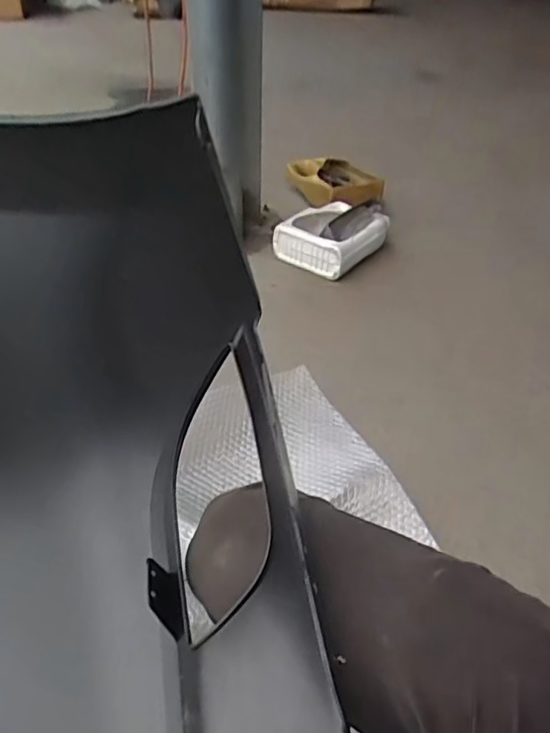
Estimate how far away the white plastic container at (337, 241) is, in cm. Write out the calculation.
Edges: (272, 239), (386, 239)
Actual span ≈ 30.3 cm
Span in pixels = 386 − 272 = 114 px
Focal length ≈ 590 px
Depth = focal length × actual span ÷ span in pixels = 590 × 30.3 ÷ 114 = 156.8 cm
